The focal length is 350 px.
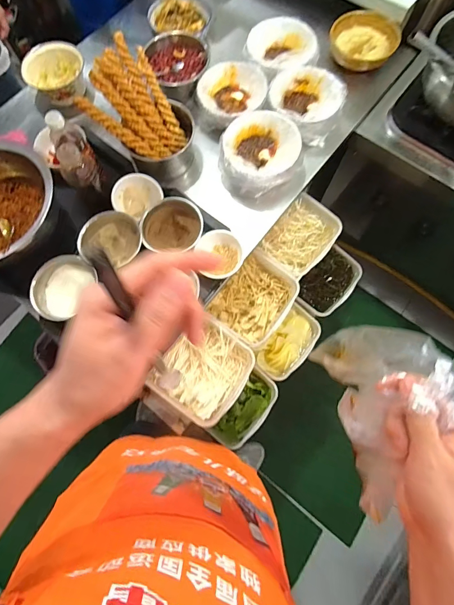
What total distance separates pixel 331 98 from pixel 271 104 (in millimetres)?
142

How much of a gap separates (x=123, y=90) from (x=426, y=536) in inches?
34.06

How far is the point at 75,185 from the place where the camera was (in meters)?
0.678

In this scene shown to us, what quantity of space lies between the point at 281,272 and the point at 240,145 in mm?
333

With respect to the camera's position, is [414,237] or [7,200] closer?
[7,200]

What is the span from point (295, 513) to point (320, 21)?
5.491 ft

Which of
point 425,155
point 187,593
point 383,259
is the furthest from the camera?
point 383,259

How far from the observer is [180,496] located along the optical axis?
46.9 cm

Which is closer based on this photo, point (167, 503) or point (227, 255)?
point (167, 503)

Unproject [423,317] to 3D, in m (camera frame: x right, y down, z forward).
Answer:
(0.810, 0.055, 1.481)

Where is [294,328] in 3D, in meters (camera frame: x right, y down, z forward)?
(0.178, 0.066, 0.951)

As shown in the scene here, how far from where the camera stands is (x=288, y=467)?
4.800ft

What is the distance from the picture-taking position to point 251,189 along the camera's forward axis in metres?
0.793

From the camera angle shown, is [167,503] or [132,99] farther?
[132,99]

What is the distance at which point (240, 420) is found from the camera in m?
0.925

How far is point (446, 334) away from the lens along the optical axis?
1.416m

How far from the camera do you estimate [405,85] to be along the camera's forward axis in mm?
887

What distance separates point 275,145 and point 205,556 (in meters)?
0.788

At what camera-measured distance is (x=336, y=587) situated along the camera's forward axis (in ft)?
4.298

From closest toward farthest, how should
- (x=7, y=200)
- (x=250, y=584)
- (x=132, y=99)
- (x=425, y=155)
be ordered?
(x=250, y=584), (x=132, y=99), (x=7, y=200), (x=425, y=155)

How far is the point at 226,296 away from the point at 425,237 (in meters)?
0.954

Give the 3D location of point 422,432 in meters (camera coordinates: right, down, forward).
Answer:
(0.161, 0.106, 0.308)

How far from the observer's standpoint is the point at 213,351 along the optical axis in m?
0.826
